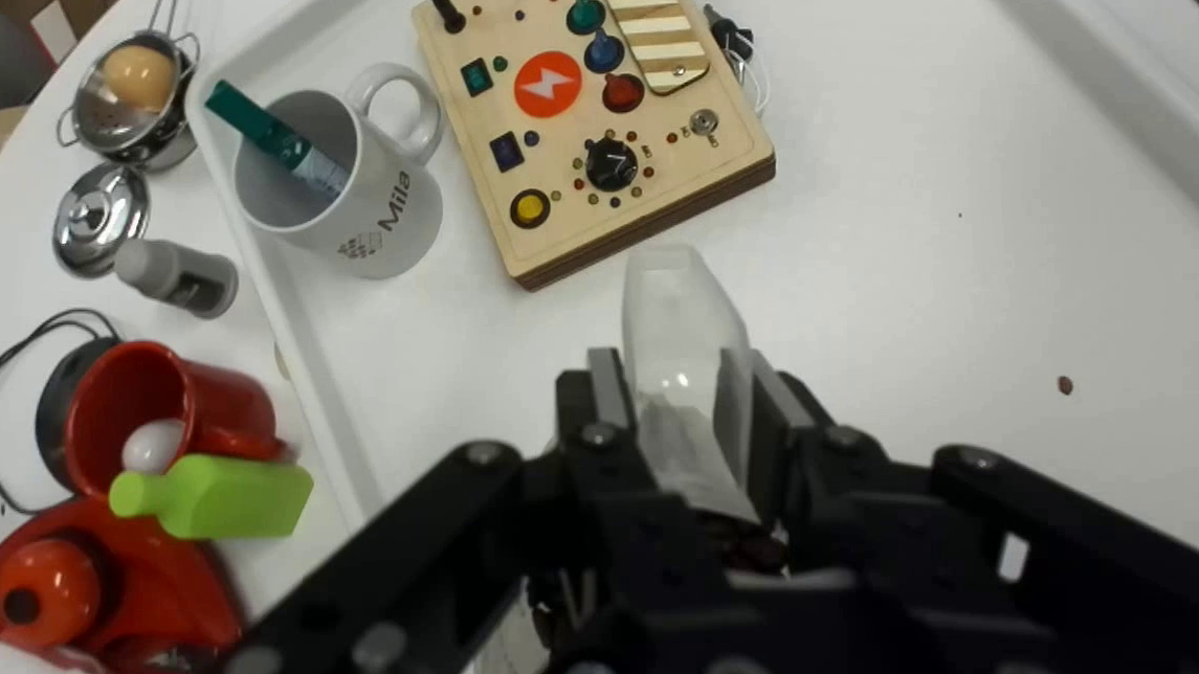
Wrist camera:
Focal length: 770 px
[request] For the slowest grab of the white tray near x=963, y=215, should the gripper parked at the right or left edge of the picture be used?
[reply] left
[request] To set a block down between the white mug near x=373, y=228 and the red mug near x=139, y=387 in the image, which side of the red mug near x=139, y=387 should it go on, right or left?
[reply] right
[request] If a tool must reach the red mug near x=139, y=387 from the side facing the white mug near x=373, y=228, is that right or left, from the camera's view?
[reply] right
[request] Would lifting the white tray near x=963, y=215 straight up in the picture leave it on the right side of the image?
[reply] yes
